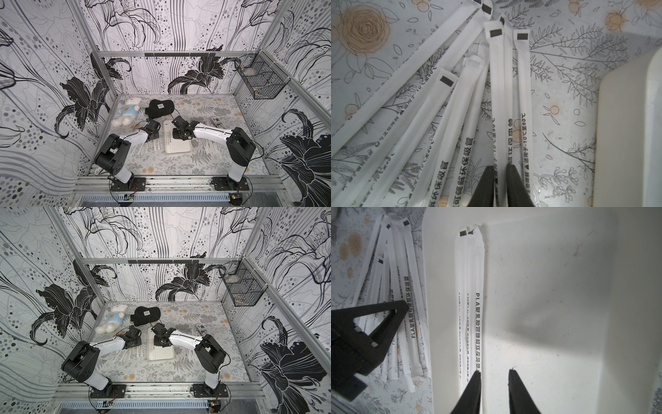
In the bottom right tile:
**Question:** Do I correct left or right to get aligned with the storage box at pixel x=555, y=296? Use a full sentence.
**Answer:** From the hand's current position, the storage box at pixel x=555, y=296 is to the right.

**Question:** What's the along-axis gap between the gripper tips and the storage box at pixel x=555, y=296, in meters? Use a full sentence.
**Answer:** To be level with the storage box at pixel x=555, y=296, the gripper must still advance 0.050 meters.

